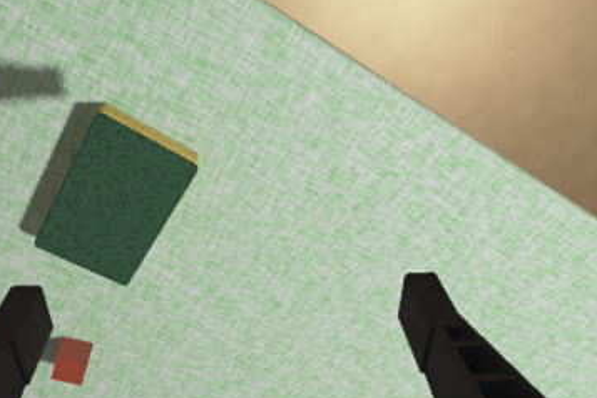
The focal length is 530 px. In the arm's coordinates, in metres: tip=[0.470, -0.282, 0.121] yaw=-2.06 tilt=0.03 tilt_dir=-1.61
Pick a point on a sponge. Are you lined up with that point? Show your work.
Sponge: at (117, 196)
Going straight down, the gripper lands at: (219, 91)
Gap right in the picture ≈ -0.068 m
Gap up in the picture ≈ -0.057 m
Picture right, in the arm's axes = (cos(yaw), sin(yaw)) = (cos(-2.06), sin(-2.06)) = (-0.470, -0.883)
Picture up, in the arm's axes = (-sin(yaw), cos(yaw)) = (0.883, -0.470)
Move = gap right · picture right + gap up · picture up = -0.068 · (-0.470, -0.883) + (-0.057) · (0.883, -0.470) = (-0.018, 0.087) m
New position = tip + move = (0.470, -0.282) + (-0.018, 0.087) = (0.452, -0.195) m
Distance to move = √((-0.018)² + 0.087²) = 0.089 m
Lined up (within 0.02 m)? 0.089 ≥ 0.02, so no
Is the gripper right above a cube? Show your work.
Cube: at (72, 360)
Going straight down, the gripper lands at: (219, 91)
Gap right in the picture ≈ -0.126 m
Gap up in the picture ≈ -0.197 m
Picture right, in the arm's axes = (cos(yaw), sin(yaw)) = (cos(-2.06), sin(-2.06)) = (-0.470, -0.883)
Picture up, in the arm's axes = (-sin(yaw), cos(yaw)) = (0.883, -0.470)
Move = gap right · picture right + gap up · picture up = -0.126 · (-0.470, -0.883) + (-0.197) · (0.883, -0.470) = (-0.115, 0.204) m
New position = tip + move = (0.470, -0.282) + (-0.115, 0.204) = (0.355, -0.078) m
Distance to move = √((-0.115)² + 0.204²) = 0.234 m
Lined up (within 0.02 m)? 0.234 ≥ 0.02, so no
